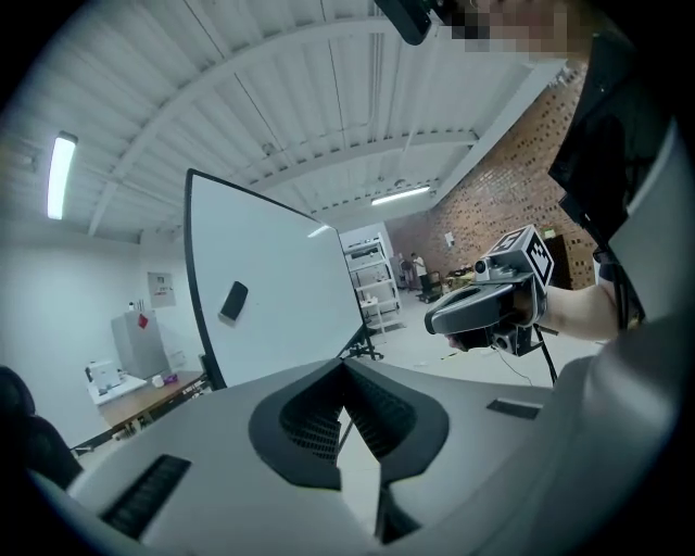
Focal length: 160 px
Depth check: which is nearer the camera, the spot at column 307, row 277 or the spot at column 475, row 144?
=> the spot at column 307, row 277
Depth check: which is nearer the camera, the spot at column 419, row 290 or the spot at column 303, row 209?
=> the spot at column 303, row 209
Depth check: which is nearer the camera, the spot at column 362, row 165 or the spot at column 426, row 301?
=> the spot at column 362, row 165
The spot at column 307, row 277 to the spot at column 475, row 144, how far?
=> 3.31 m
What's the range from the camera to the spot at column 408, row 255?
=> 4.35 m
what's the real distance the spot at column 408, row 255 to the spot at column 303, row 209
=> 2.99 m
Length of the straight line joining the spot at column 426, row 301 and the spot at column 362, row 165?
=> 3.85 m
